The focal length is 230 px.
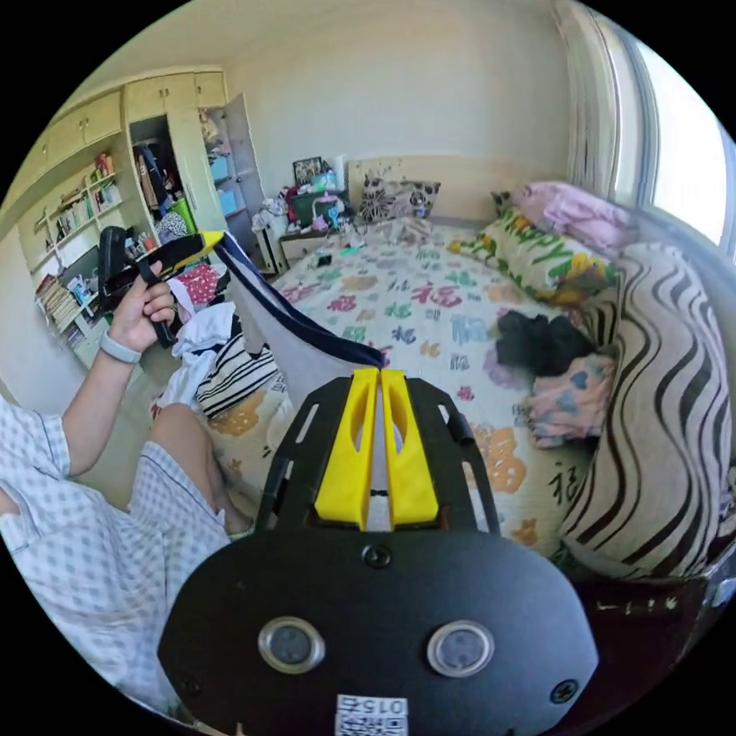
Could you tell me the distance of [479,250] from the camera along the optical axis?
121.9 cm

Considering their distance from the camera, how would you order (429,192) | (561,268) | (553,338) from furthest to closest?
(429,192) > (561,268) > (553,338)

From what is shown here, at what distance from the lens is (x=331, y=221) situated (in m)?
1.875

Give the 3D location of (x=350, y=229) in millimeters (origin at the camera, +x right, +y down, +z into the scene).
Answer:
(-144, -1081, 1662)

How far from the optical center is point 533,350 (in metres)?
0.603

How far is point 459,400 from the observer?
1.929 ft

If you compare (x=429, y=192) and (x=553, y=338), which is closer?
(x=553, y=338)

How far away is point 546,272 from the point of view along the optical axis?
784 millimetres

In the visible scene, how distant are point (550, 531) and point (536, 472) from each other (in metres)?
0.145

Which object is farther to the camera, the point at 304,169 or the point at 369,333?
the point at 304,169

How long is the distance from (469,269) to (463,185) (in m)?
1.186

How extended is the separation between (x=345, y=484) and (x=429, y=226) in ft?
6.121

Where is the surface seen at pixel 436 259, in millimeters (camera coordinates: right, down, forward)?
(384, -623, 1240)

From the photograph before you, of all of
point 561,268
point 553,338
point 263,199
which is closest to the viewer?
point 553,338

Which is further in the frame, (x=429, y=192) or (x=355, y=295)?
(x=429, y=192)

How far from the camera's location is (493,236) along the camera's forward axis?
1226 mm

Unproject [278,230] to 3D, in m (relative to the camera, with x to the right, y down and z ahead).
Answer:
(-0.886, -1.335, 2.001)

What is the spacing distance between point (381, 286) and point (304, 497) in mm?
1084

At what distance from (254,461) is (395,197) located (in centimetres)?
201.3

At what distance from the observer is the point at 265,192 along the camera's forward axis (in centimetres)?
210.3

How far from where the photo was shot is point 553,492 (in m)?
0.391

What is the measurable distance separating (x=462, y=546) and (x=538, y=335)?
0.743 metres

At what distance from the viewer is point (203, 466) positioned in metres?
0.463
